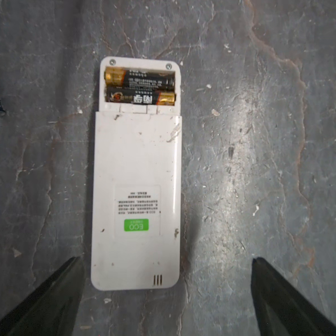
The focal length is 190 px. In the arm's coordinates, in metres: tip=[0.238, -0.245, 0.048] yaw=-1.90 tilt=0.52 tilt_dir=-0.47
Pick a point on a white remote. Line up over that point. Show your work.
White remote: at (135, 180)
Spot straight below the gripper: (161, 251)
Error right in the image: about -0.016 m
Error up in the image: about 0.042 m
Image right, in the arm's axes = (cos(yaw), sin(yaw)) = (cos(-1.90), sin(-1.90)) = (-0.323, -0.946)
Image up, in the arm's axes = (-sin(yaw), cos(yaw)) = (0.946, -0.323)
Move = error right * image right + error up * image up = -0.016 * (-0.323, -0.946) + 0.042 * (0.946, -0.323) = (0.045, 0.002) m
New position = tip + move = (0.238, -0.245) + (0.045, 0.002) = (0.283, -0.243) m
Length of the move = sqrt(0.045^2 + 0.002^2) = 0.045 m
Lined up already (within 0.02 m)? 0.045 >= 0.02, so no
